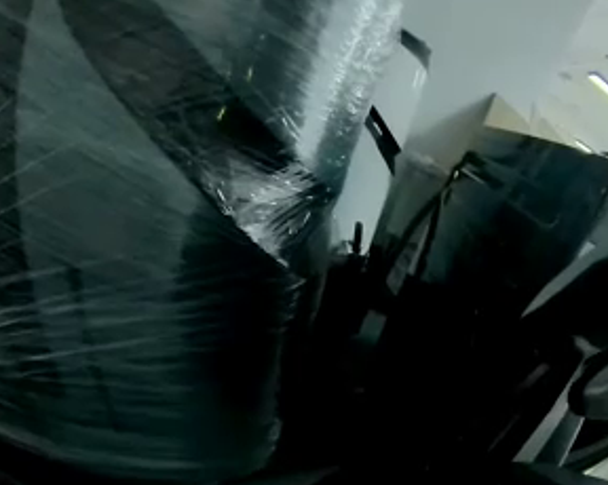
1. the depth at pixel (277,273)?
0.343m.
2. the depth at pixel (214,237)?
0.309m.
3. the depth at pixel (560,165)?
0.339m.
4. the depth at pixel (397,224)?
1.271m.
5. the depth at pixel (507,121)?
1.339m.
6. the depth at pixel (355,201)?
1.122m.
